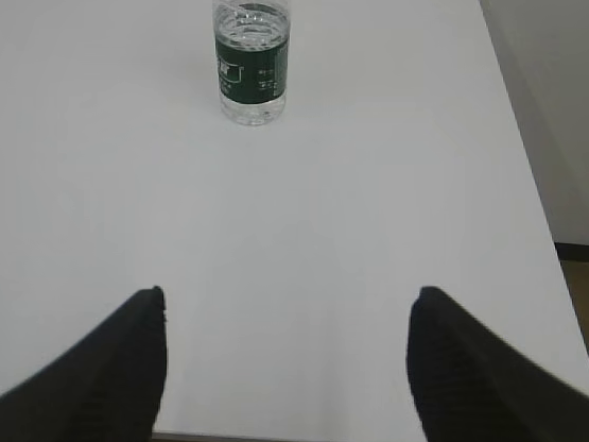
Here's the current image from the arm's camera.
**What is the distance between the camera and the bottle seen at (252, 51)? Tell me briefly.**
From the viewpoint of this photo, the bottle seen at (252, 51) is 39.2 cm away.

